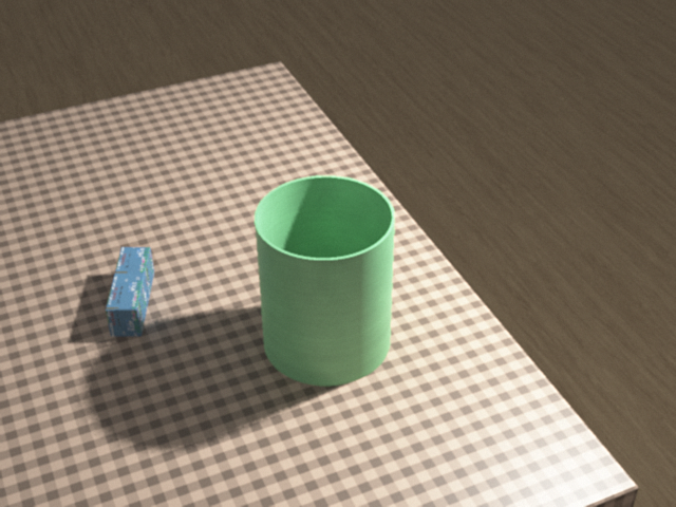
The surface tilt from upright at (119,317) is 0°.
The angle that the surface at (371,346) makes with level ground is 90°.
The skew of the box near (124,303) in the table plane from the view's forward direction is 0°.
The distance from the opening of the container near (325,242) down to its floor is 0.140 m.
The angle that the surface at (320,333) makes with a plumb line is 0°.
